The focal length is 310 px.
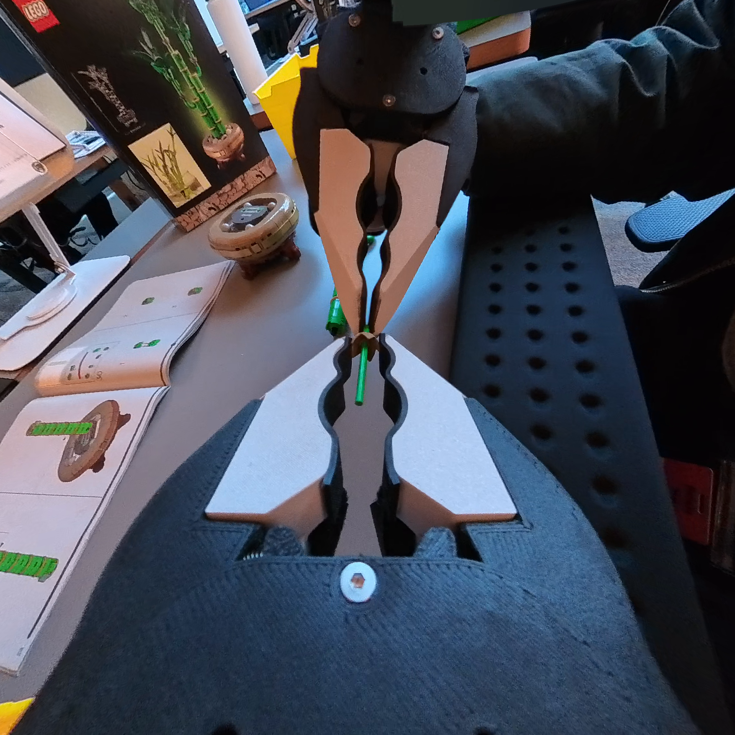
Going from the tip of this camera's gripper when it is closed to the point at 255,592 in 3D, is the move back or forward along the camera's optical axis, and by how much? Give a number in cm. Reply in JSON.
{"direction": "back", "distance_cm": 10.4}

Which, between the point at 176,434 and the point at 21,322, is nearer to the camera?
the point at 176,434

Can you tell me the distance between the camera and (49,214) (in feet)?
4.56

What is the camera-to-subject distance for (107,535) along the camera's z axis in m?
0.22

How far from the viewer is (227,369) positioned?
28.2 cm

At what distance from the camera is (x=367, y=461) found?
7.70 inches

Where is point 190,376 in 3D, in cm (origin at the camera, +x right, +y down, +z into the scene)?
(-16.7, 0.8, 29.1)

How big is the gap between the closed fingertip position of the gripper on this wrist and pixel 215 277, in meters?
0.32

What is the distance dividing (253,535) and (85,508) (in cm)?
26.8

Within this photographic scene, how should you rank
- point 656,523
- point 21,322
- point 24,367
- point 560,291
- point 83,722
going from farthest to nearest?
point 21,322
point 24,367
point 560,291
point 656,523
point 83,722

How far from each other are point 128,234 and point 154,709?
736mm

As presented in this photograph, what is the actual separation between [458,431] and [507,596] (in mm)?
40

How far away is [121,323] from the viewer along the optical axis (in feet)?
1.25

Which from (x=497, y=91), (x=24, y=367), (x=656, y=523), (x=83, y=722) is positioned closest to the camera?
(x=83, y=722)

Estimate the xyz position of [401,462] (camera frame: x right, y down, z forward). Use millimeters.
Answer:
(8, 23, 75)

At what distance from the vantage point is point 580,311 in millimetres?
193

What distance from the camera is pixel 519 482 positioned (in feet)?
0.23

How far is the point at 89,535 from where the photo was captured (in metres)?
0.22

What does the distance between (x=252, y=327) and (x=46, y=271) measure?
8.951ft

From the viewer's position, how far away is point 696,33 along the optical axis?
8.63 inches

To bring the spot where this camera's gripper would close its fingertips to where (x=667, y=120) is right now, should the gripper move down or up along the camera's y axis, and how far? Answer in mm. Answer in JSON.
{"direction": "up", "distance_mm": 168}

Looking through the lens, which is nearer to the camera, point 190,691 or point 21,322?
point 190,691

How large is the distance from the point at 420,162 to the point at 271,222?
210 millimetres

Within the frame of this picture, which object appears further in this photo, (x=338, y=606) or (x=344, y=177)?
(x=344, y=177)

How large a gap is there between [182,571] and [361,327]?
0.388 feet

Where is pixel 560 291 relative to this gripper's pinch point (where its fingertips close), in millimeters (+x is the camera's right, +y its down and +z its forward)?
(128, -36, 51)

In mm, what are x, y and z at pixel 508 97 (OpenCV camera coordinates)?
(102, -195, 223)
